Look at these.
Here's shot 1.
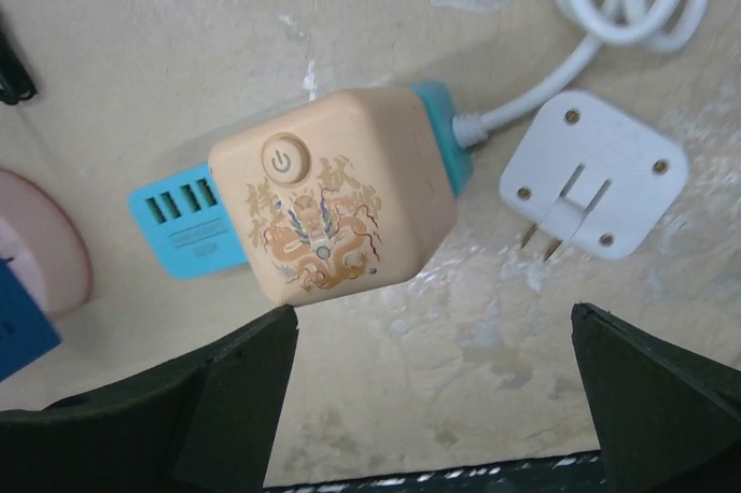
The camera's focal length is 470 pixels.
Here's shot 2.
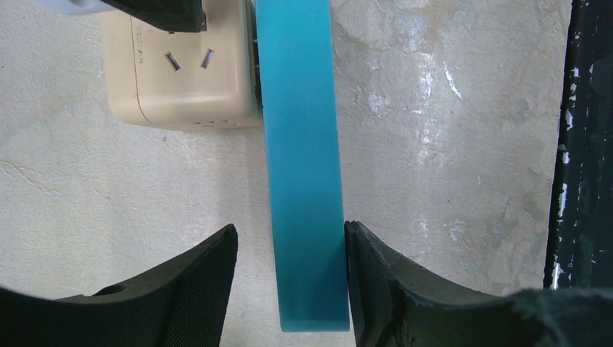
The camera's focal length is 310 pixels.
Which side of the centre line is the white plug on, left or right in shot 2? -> left
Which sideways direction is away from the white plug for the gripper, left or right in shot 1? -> left
